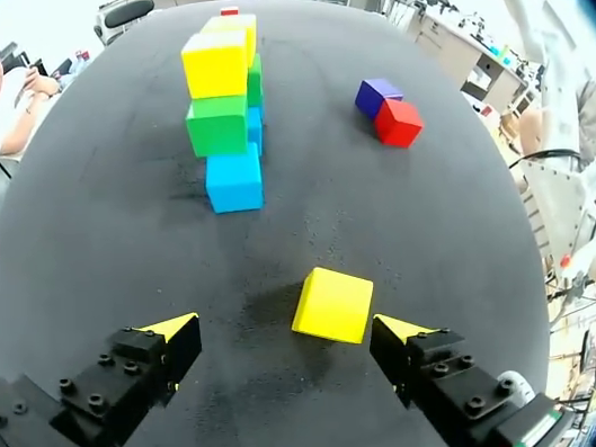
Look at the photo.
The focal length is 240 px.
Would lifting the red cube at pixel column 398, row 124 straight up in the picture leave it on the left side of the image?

no

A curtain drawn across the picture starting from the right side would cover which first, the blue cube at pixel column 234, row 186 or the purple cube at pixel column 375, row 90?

the purple cube

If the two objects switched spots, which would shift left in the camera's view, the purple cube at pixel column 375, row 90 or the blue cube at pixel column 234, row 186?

the purple cube

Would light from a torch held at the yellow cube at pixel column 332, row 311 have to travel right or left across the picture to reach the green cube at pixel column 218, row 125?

left

